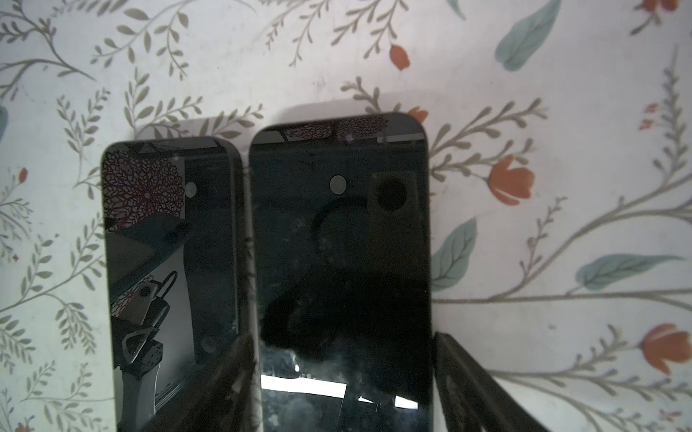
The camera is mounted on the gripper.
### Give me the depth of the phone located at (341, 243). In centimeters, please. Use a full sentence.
The phone located at (341, 243) has a depth from the camera of 9.2 centimeters.

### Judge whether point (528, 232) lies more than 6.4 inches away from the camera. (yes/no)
no

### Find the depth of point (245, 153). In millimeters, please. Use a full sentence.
Seen from the camera, point (245, 153) lies at a depth of 110 millimeters.

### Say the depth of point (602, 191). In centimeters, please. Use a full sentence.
Relative to the camera, point (602, 191) sits at a depth of 8.7 centimeters.

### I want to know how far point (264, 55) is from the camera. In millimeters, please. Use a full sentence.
The distance between the lens and point (264, 55) is 108 millimeters.

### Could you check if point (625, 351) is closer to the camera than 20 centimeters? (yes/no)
yes

